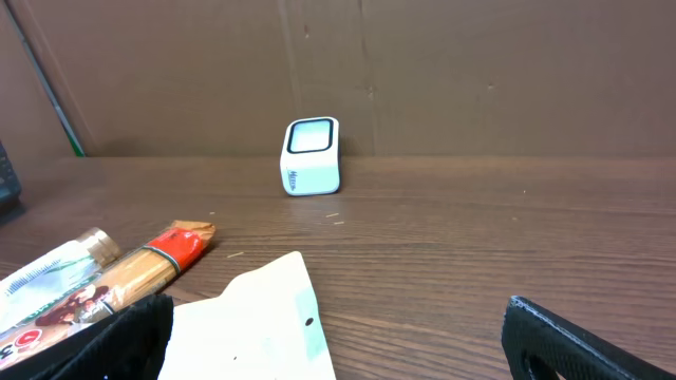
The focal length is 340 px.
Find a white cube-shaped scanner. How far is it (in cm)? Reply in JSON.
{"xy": [308, 163], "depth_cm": 51.6}
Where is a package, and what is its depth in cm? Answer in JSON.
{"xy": [142, 272], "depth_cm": 30.6}
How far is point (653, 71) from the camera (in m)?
0.46
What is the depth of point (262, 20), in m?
0.60
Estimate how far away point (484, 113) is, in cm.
55.7
